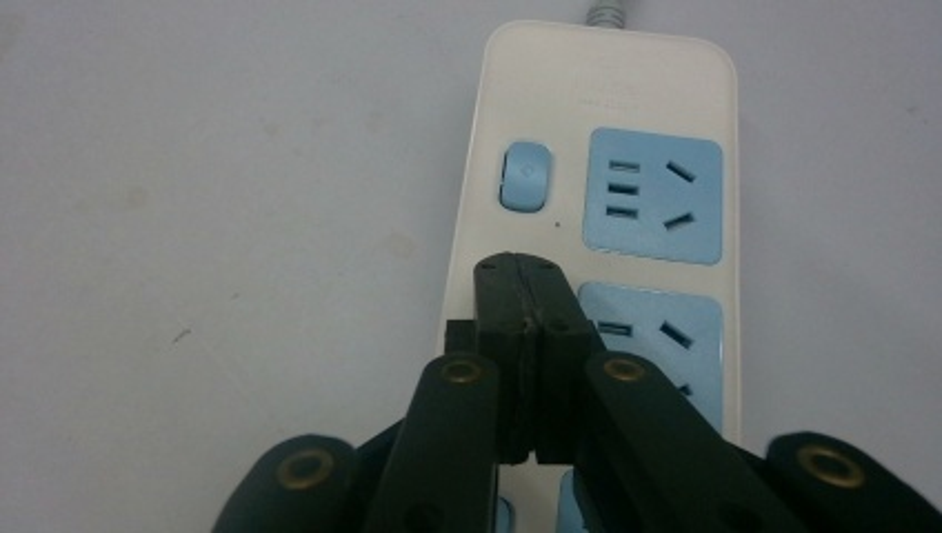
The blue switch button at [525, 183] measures 0.011 m across.
